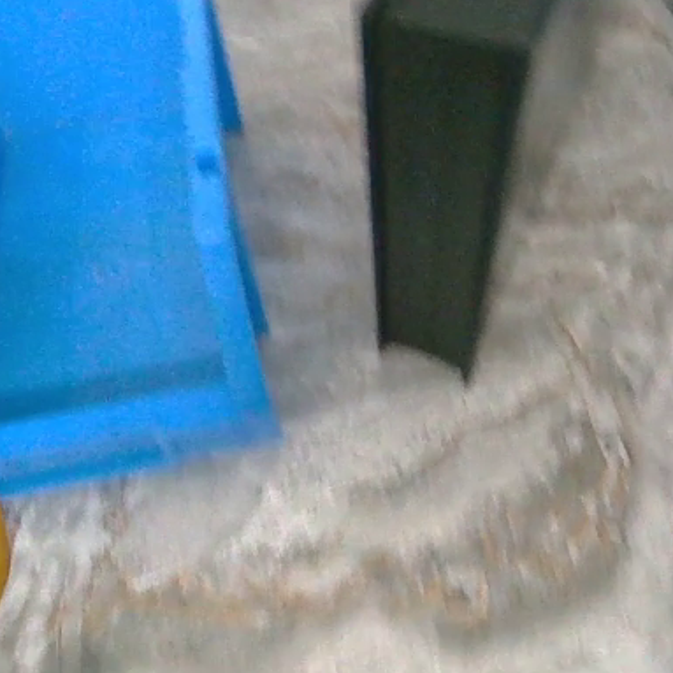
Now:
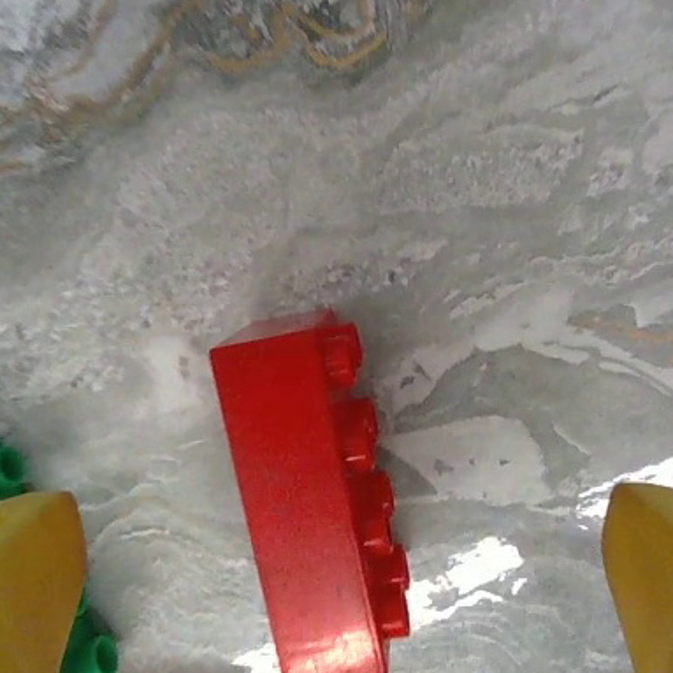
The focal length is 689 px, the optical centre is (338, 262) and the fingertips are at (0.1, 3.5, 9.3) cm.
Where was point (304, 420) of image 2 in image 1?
out of view
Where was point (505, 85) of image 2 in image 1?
[555, 667]
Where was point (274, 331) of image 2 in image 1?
out of view
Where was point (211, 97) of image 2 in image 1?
[381, 624]
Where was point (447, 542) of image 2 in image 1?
out of view
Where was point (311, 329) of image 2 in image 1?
out of view
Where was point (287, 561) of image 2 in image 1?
out of view
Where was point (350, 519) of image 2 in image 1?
out of view
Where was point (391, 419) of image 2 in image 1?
out of view
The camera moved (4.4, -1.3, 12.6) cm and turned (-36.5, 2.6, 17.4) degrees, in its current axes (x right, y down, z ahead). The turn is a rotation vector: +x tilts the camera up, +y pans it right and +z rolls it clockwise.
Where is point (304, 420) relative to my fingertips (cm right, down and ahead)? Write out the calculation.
Match in image 1: out of view, so can't triangulate
Depth by eye ≈ 11.9 cm
Right of the camera = (x − centre x) × depth ÷ focal length = (304 − 338) × 11.9 ÷ 689 = -0.6 cm
Down from the camera = (y − centre y) × depth ÷ focal length = (420 − 262) × 11.9 ÷ 689 = 2.7 cm
From the fingertips = (right, down, depth) − fingertips = (-0.6, 2.7, 11.9) − (0.1, 3.5, 9.3) = (-0.7, -0.8, 2.6) cm
Between the fingers? no
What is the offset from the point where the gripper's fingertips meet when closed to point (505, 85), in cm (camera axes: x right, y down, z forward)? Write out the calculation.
Match in image 1: (555, 667)
Lens distortion: too large to triangulate
Depth by eye ≈ 14.2 cm
Right of the camera = (x − centre x) × depth ÷ focal length = (505 − 338) × 14.2 ÷ 689 = 3.4 cm
Down from the camera = (y − centre y) × depth ÷ focal length = (85 − 262) × 14.2 ÷ 689 = -3.6 cm
From the fingertips = (right, down, depth) − fingertips = (3.4, -3.6, 14.2) − (0.1, 3.5, 9.3) = (3.3, -7.1, 4.9) cm
Between the fingers? no
